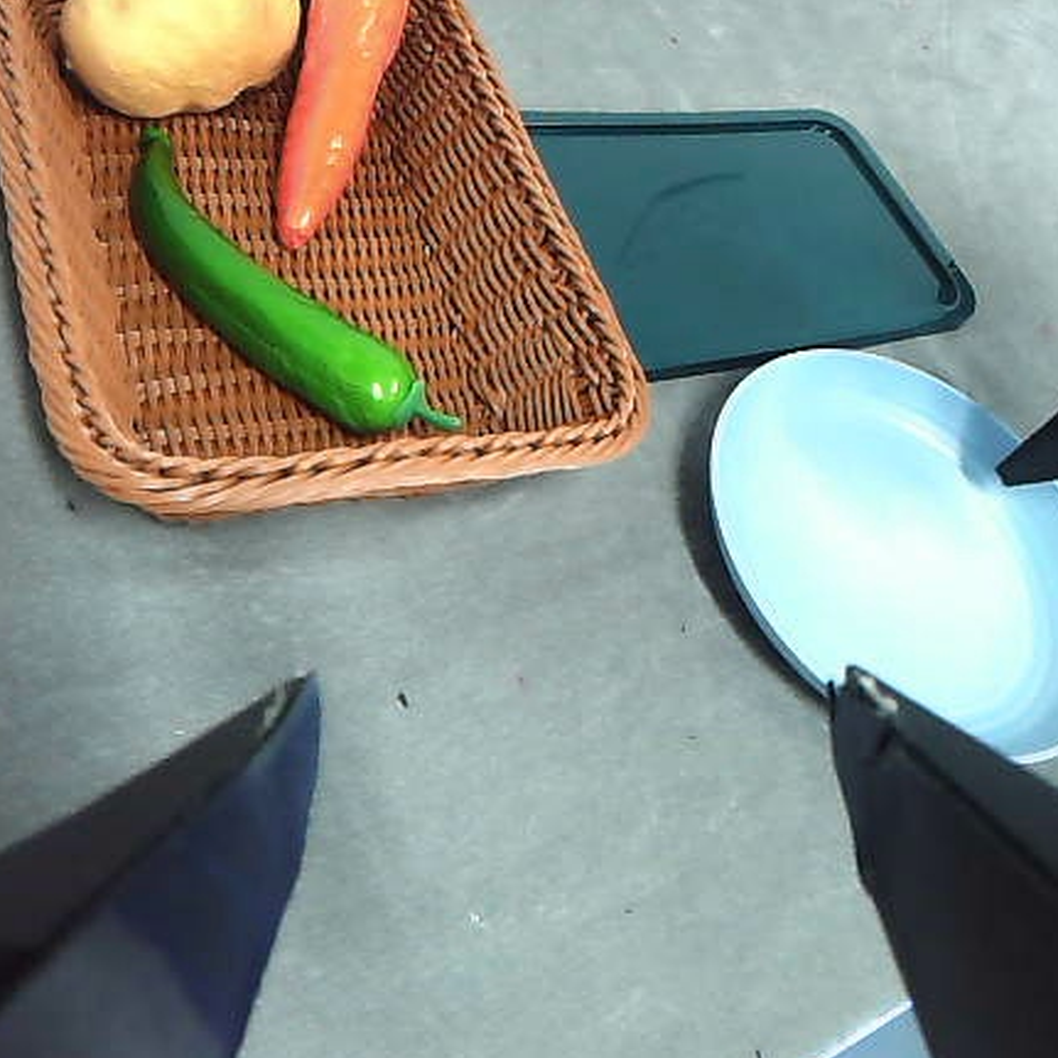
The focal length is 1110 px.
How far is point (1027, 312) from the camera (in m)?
0.631
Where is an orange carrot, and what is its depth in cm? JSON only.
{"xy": [342, 74], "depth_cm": 43.5}
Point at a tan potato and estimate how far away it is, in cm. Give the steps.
Pixel: (180, 25)
Edge pixels: (60, 28), (298, 28)
Apparent span = 298 - 60 = 238 px
Actual span: about 8.6 cm
Distance = focal length * actual span / apparent span = 1110 * 8.6 / 238 = 40.1 cm
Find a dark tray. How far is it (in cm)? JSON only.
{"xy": [747, 234], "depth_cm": 56.4}
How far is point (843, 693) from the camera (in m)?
0.128
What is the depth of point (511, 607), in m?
0.395
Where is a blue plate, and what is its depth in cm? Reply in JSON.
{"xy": [934, 607], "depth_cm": 47.4}
